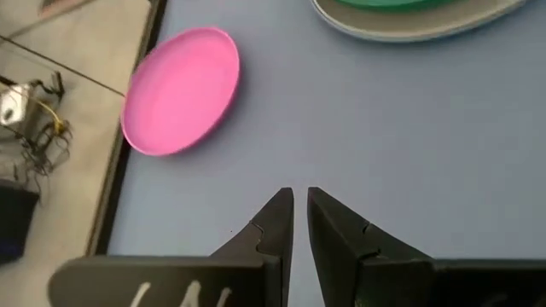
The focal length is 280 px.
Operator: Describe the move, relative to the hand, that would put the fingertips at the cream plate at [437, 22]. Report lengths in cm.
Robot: Right: 14.2 cm / up: 8.6 cm / forward: 19.0 cm
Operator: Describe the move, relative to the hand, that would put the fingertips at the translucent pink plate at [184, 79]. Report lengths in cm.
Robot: Left: 14.4 cm / up: 2.3 cm / forward: 32.1 cm
